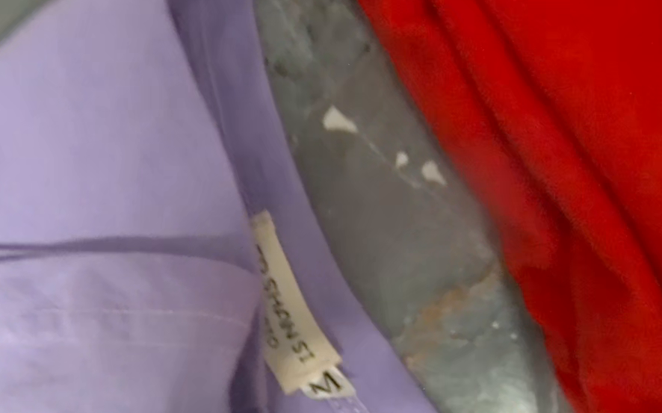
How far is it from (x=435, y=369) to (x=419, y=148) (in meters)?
0.05

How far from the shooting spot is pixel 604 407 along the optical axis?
0.10m

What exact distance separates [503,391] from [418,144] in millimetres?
58

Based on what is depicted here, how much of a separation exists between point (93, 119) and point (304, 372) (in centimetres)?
7.9

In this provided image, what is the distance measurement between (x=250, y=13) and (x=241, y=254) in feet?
0.18

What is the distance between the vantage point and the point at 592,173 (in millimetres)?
94

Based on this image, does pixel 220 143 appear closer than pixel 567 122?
No

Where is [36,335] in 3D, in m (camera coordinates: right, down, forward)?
(-0.079, 0.032, 0.122)

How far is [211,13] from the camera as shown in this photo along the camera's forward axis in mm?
122

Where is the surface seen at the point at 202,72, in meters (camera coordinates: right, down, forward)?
(-0.032, -0.030, 0.122)

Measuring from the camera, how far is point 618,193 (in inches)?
3.62

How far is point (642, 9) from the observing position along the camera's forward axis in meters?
0.10

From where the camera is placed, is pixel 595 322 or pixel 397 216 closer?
pixel 595 322

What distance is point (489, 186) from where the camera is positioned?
0.11 m

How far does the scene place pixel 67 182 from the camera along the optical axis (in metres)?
0.12

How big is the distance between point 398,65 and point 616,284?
57 millimetres

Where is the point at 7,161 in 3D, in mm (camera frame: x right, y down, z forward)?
(-86, -11, 122)

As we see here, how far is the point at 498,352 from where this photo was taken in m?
0.12

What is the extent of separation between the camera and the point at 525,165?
10.3 centimetres
